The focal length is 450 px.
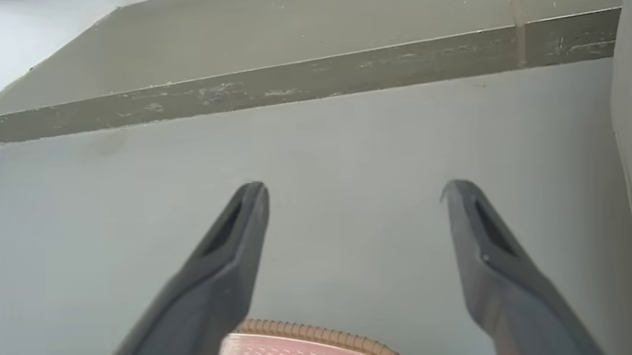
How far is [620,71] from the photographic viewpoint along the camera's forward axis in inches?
12.42

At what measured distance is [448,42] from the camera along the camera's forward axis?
1.707 ft

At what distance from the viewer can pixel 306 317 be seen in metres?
0.485

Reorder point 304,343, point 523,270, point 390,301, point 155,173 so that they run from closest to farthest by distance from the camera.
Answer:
point 523,270
point 304,343
point 390,301
point 155,173

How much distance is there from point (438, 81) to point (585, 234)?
0.842 feet

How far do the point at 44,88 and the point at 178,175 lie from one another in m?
0.358

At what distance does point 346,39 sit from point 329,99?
0.298 feet

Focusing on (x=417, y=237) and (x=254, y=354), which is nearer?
(x=254, y=354)

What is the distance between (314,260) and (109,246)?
1.066 feet

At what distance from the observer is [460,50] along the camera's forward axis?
526 millimetres

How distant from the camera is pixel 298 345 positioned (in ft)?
1.131

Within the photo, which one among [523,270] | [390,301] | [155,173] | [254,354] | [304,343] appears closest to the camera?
[523,270]

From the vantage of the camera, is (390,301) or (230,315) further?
(390,301)

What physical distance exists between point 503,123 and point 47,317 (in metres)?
0.649

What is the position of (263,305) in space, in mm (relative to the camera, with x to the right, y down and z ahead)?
(-57, 143, 513)

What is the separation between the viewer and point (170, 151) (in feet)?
2.332

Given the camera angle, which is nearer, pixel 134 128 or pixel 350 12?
pixel 350 12

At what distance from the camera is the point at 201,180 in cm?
65.3

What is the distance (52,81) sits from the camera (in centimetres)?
82.8

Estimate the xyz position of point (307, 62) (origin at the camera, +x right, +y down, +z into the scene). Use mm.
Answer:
(-10, -152, 591)

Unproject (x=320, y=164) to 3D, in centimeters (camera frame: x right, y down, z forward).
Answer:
(0.7, -1.7, 58.2)

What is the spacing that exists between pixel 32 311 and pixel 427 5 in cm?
68.1

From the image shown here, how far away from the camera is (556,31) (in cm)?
48.0
